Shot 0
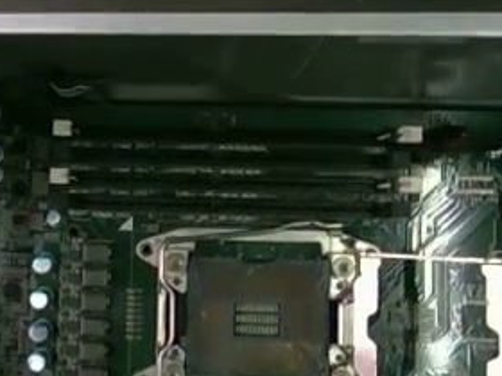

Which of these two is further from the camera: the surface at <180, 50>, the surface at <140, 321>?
the surface at <140, 321>
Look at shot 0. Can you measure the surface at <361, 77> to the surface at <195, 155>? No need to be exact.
about 8 cm
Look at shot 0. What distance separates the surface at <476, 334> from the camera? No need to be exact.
about 31 cm
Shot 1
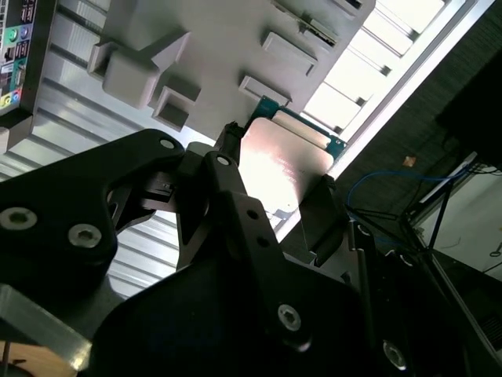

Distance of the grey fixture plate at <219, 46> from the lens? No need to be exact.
about 31 cm
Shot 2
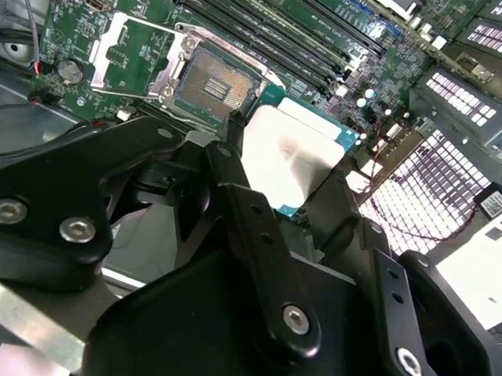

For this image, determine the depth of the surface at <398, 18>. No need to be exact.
about 19 cm
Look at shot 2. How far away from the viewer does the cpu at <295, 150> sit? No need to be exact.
about 15 cm
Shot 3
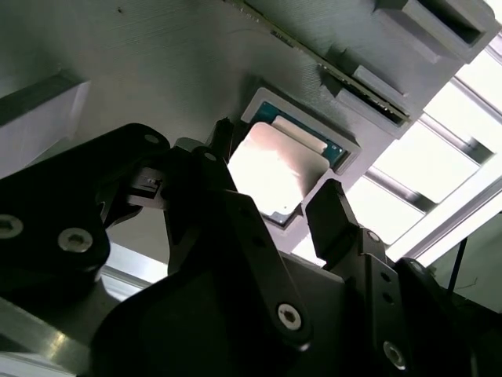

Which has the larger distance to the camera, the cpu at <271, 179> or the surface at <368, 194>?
the surface at <368, 194>
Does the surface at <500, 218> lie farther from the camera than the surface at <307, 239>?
yep
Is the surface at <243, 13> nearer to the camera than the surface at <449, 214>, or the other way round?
the surface at <243, 13>
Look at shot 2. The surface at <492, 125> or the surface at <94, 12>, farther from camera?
the surface at <94, 12>
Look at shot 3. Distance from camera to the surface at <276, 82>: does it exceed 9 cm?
yep
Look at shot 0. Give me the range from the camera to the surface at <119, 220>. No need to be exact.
about 30 cm
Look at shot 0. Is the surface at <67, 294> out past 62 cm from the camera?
nope
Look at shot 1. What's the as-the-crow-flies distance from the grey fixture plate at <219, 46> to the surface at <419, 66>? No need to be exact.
about 21 cm
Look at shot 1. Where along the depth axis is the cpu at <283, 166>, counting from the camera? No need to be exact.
about 15 cm
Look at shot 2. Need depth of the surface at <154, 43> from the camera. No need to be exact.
about 27 cm
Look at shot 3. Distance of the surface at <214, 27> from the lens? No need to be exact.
about 13 cm
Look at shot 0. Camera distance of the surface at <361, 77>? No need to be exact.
about 26 cm
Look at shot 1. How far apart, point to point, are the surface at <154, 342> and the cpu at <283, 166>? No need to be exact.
about 11 cm
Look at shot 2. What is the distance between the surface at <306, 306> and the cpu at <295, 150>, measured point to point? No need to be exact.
about 9 cm
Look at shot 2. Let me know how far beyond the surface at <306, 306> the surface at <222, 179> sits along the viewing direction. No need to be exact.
about 3 cm
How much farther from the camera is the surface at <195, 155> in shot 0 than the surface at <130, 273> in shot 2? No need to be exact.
9 cm
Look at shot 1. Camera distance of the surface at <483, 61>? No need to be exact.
about 105 cm
